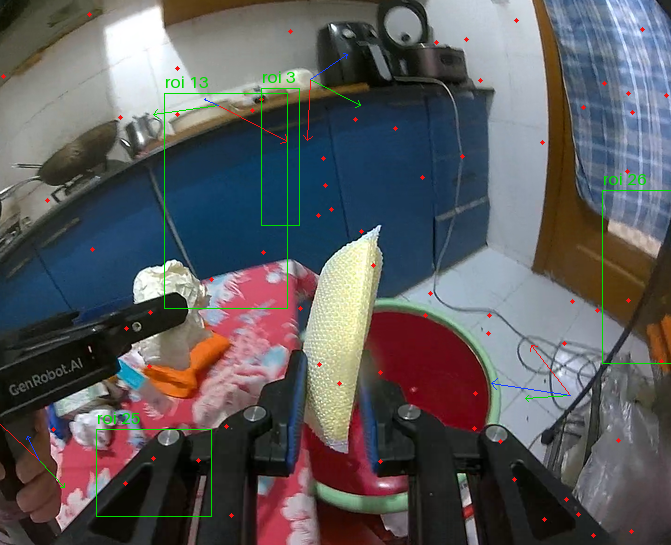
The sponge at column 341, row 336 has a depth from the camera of 109 mm.
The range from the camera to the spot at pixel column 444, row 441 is 63 mm.
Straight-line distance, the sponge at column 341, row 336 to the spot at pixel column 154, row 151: 639 mm.
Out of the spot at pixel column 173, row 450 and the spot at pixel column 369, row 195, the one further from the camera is the spot at pixel column 369, row 195.
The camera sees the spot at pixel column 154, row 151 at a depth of 506 mm.
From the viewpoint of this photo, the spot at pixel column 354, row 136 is 752 mm away.
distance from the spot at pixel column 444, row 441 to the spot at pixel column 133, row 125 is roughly 1143 mm
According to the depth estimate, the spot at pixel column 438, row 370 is 364 mm from the camera.
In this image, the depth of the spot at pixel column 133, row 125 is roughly 724 mm.
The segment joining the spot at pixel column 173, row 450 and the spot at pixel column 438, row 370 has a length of 371 mm.
